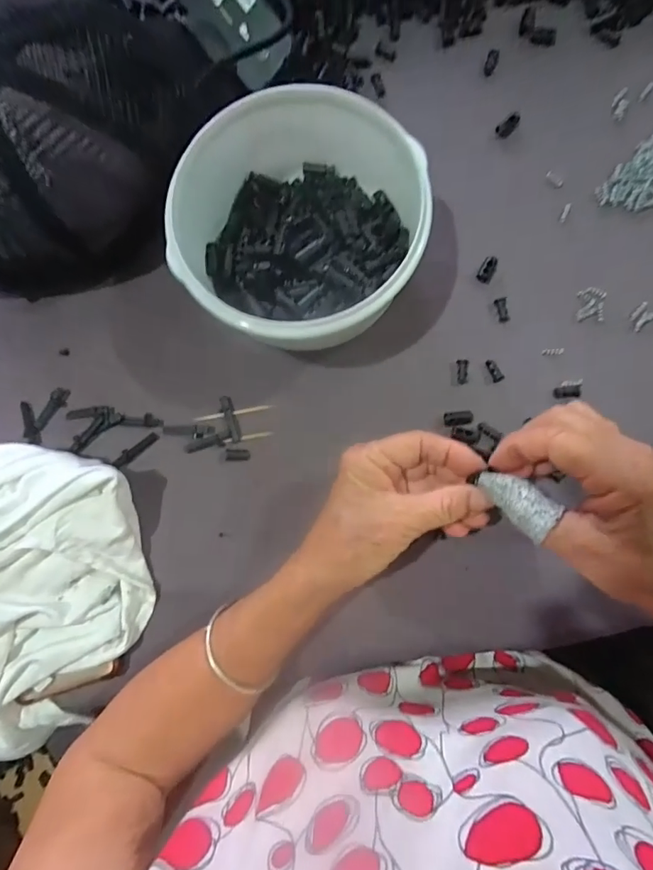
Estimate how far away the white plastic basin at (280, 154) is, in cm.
32.8
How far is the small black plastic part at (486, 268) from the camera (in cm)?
35.2
